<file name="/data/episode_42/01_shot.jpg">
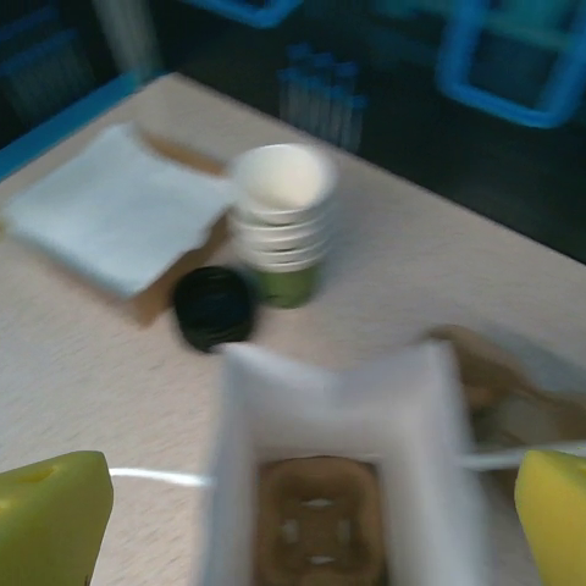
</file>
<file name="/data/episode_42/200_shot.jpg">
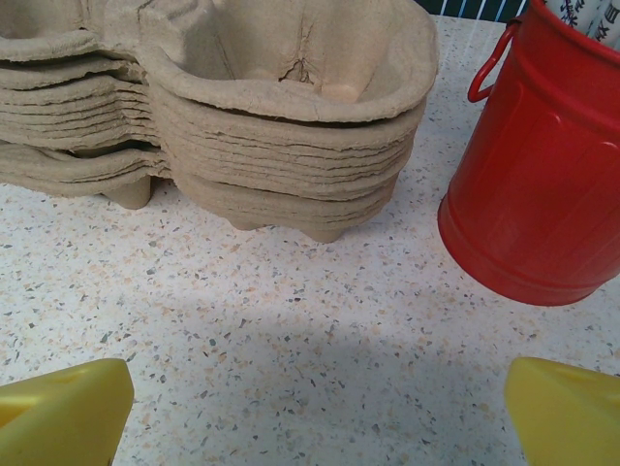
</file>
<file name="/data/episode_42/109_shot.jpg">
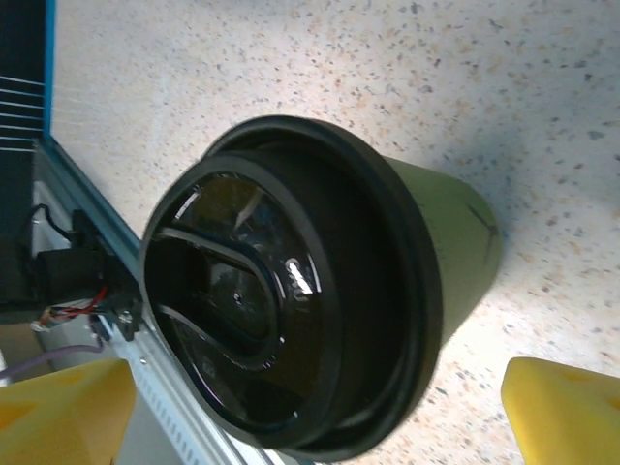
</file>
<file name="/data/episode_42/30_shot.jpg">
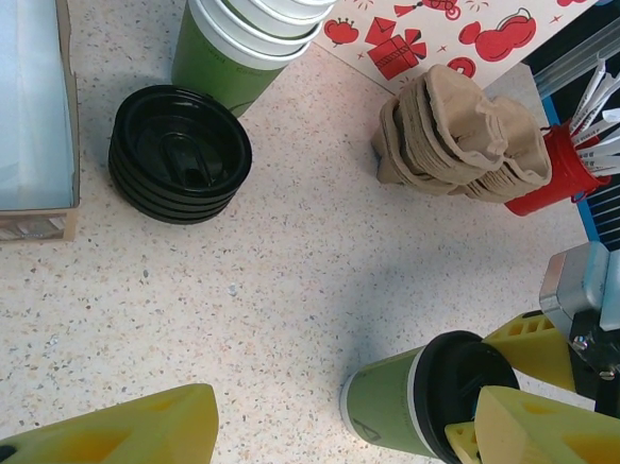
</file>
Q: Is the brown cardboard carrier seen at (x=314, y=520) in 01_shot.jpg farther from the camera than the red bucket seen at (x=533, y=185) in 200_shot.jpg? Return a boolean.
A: True
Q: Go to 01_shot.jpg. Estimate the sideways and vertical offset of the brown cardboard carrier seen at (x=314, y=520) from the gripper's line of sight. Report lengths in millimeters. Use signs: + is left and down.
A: (-5, +290)
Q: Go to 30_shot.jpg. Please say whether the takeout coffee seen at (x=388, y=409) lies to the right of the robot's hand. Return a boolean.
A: True
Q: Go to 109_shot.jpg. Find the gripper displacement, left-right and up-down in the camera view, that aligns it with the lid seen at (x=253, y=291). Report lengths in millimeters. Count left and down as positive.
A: (+15, -22)
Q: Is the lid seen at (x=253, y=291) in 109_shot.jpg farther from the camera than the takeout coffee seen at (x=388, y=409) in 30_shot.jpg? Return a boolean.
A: False
